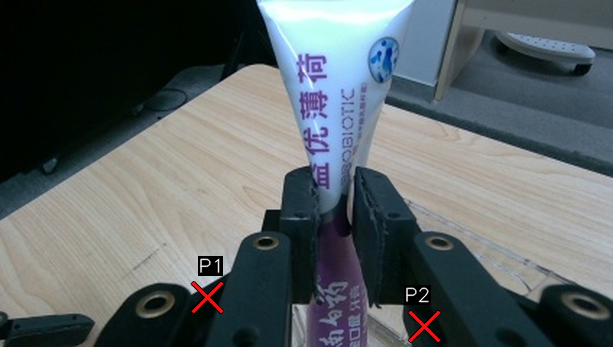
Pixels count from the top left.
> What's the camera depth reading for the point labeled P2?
0.065 metres
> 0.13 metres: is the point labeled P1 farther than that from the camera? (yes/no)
No
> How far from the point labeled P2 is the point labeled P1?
0.045 metres
